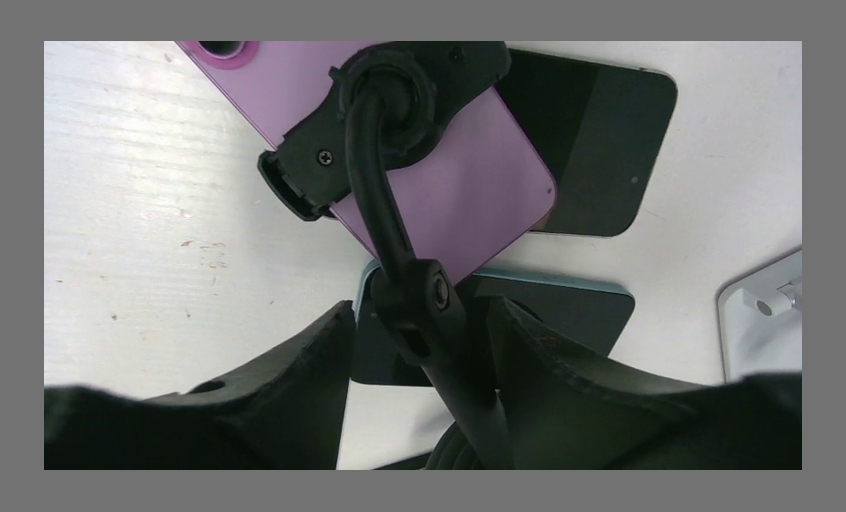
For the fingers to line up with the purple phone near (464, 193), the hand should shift 0.7 inches to the right.
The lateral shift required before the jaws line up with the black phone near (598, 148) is 3.0 inches to the right.
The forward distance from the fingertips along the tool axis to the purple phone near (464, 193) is 1.2 inches.
